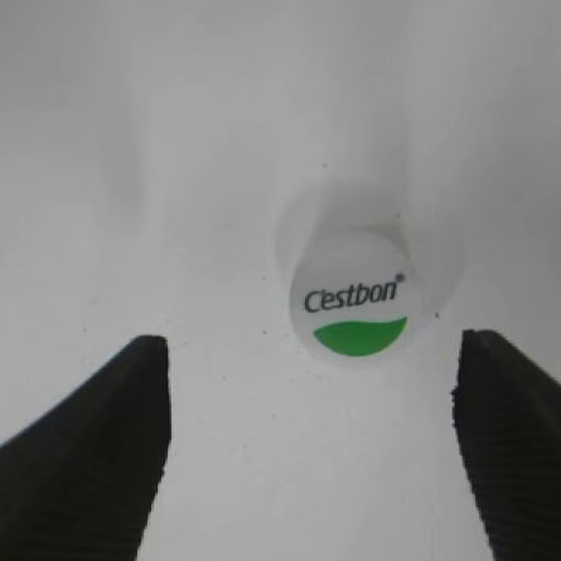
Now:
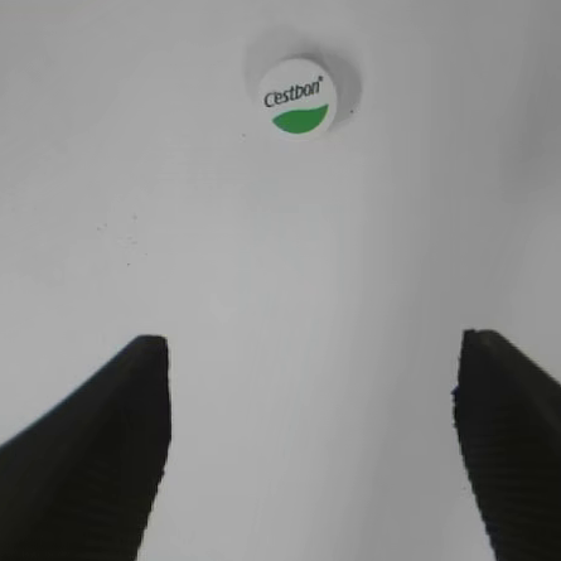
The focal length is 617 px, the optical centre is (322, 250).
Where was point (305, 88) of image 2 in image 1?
[373, 291]
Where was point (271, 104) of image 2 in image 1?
[315, 308]
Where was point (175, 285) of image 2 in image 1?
hidden
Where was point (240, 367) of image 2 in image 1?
out of view
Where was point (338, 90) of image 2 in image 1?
[422, 286]
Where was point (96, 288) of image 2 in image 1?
hidden
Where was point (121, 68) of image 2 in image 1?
[79, 213]
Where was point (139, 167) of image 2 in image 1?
[92, 359]
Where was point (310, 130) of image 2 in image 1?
[372, 353]
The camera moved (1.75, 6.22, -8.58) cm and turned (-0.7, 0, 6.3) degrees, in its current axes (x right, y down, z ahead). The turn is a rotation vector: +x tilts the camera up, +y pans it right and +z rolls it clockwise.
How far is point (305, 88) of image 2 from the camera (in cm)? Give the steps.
Same point in image 1: (373, 291)
Lens distortion: small
Without the rotation = (373, 291) rotated by (0.7, 0, -6.3) degrees = (377, 278)
Disparity in y = 278 - 88 = 190 px
Pixels from centre = 278 - 250 = 28 px
Depth = (focal length · move down - pixels from centre · move ahead) / disparity = (617 · 6.22 - 28 · (-8.58)) / 190 = (3837.74 - (-240.24)) / 190 = 4077.98 / 190 = 21.5 cm
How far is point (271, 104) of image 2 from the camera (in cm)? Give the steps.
Same point in image 1: (315, 308)
Lens distortion: small
Without the rotation = (315, 308) rotated by (0.7, 0, -6.3) degrees = (321, 301)
Disparity in y = 301 - 104 = 197 px
Pixels from centre = 301 - 250 = 51 px
Depth = (focal length · move down - pixels from centre · move ahead) / disparity = (617 · 6.22 - 51 · (-8.58)) / 197 = (3837.74 - (-437.58)) / 197 = 4275.32 / 197 = 21.7 cm
